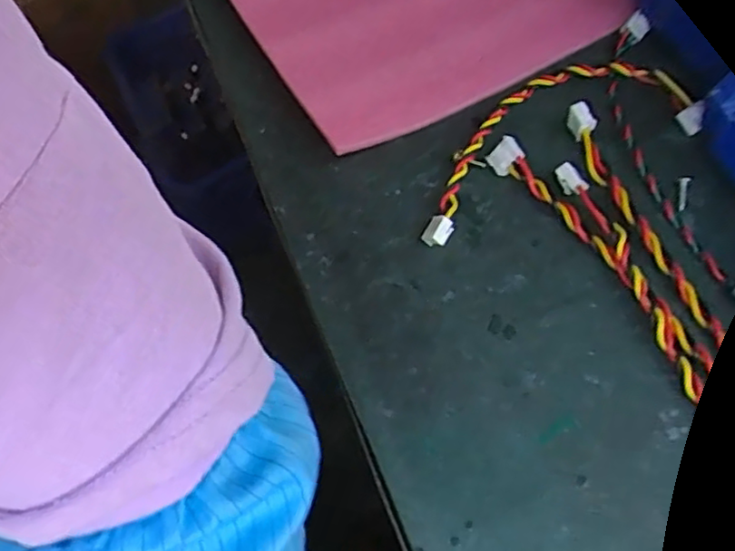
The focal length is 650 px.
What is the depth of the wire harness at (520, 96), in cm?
36.5
